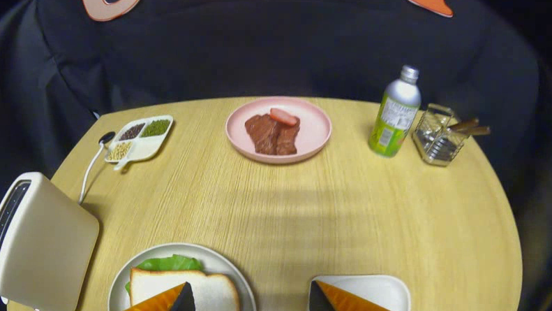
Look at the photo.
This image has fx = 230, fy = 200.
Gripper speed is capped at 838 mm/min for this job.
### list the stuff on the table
Pink plate with brown food, bottle, wire holder, sectioned white dish, white appliance, plate with bread and greens, white tray.

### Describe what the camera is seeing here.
A light wooden table is set with plates of food, a bottle, a wire holder, a sectioned dish and a white appliance, with dark fabric behind it.

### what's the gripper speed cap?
The gripper speed cap is 838 mm/min.

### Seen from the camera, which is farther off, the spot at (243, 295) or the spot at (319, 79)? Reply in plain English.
Comparing how far the spot at (243, 295) and the spot at (319, 79) are from the camera, the farther is the spot at (319, 79).

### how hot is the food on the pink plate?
Can't tell from a photo.

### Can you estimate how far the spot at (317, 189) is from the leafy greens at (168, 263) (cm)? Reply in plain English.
As the crow flies, the leafy greens at (168, 263) to the spot at (317, 189) is 25.6 cm.

